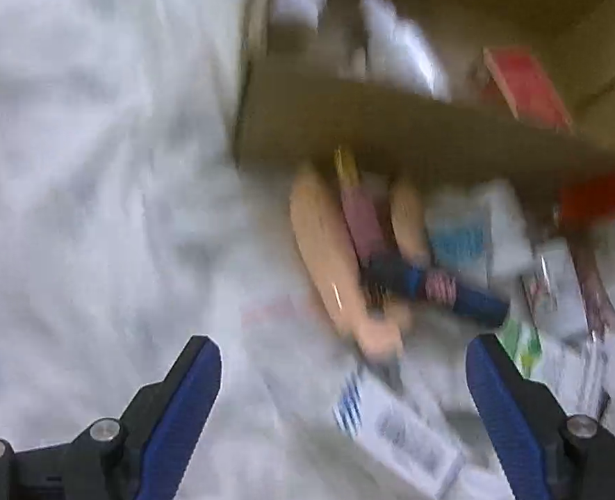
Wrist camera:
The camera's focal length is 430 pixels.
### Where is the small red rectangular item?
It is inside the brown open box at the top.

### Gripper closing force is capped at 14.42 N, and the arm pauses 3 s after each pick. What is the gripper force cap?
14.42 N

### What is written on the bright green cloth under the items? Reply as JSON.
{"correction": "The cloth is whitish-grey, not bright green, and no writing can be made out on it."}

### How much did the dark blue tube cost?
I can't tell its price from the photo.

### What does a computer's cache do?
It keeps frequently used data close at hand so it can be accessed faster.

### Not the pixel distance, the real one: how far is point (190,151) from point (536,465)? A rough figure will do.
212 millimeters

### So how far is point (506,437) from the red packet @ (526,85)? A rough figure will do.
273 millimeters

